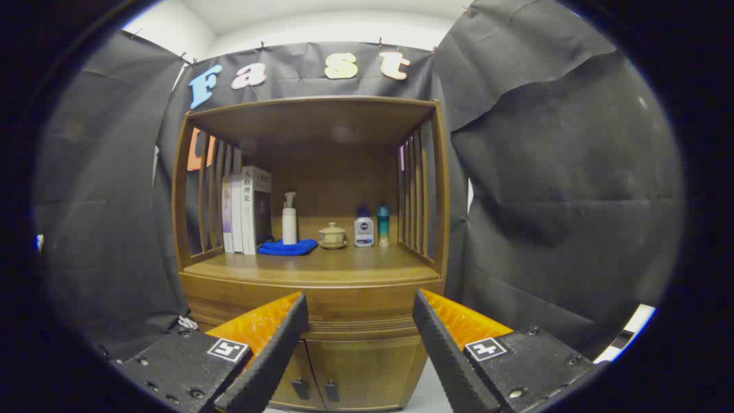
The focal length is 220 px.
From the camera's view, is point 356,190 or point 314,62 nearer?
point 356,190

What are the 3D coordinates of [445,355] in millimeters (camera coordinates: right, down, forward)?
(38, 80, 75)

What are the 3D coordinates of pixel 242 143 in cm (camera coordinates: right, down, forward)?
(-38.4, -22.4, 57.5)

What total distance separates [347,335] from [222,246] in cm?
43.8

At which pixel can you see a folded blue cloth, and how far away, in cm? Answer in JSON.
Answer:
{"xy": [287, 248], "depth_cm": 55.7}

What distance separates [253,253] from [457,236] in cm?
92.7

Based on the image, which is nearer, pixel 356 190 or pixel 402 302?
pixel 402 302

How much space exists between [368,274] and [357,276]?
0.078ft

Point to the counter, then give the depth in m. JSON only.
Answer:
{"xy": [329, 267], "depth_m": 0.458}

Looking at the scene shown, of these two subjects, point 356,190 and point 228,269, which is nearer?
point 228,269

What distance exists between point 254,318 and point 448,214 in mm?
347

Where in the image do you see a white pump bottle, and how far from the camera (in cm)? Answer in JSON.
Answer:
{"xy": [289, 218], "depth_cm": 65.2}

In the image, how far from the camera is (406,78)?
1.11 metres

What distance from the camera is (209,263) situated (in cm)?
40.3

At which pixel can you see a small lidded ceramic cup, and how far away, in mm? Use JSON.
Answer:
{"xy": [331, 235], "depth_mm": 636}

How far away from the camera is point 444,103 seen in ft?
3.57

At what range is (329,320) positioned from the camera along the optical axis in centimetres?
35.3

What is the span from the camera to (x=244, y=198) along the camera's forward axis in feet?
1.72

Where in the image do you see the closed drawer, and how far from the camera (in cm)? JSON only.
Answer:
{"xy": [357, 311], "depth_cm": 35.8}

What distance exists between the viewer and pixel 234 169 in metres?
0.61

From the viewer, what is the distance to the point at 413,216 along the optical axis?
1.865 ft

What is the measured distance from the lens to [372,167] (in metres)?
0.72
